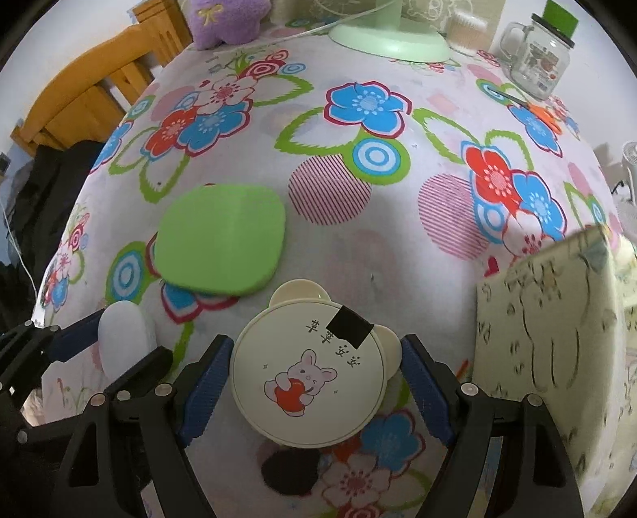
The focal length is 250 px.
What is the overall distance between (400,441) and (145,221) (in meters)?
0.234

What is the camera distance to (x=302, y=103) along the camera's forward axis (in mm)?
191

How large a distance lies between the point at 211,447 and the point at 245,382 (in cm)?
6.5

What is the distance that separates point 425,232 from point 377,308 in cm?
5.8

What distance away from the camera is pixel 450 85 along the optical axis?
20.1cm

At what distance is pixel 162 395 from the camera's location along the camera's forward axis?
0.063m

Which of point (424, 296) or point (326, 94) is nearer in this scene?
point (424, 296)

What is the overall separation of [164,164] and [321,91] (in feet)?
0.517

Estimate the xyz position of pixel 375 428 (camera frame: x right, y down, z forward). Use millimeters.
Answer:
(31, 92, 112)

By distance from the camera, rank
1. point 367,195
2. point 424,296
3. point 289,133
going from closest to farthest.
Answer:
1. point 424,296
2. point 367,195
3. point 289,133

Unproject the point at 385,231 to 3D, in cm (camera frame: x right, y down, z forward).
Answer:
(4.1, -1.7, 14.7)

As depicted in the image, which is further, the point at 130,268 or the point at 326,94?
the point at 326,94

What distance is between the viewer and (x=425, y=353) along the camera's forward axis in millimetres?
92

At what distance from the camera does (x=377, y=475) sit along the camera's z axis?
10.1 centimetres

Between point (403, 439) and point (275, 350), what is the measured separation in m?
0.090

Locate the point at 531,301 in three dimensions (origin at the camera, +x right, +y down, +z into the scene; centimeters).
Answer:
(8.8, 1.6, 7.4)

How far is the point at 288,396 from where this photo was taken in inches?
3.99

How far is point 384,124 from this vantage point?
178 mm

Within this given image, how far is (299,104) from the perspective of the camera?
191 millimetres

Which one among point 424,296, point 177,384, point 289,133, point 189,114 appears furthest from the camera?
point 189,114

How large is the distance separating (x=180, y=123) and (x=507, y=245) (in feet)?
1.008

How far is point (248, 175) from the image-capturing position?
0.167 m

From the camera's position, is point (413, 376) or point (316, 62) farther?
point (316, 62)
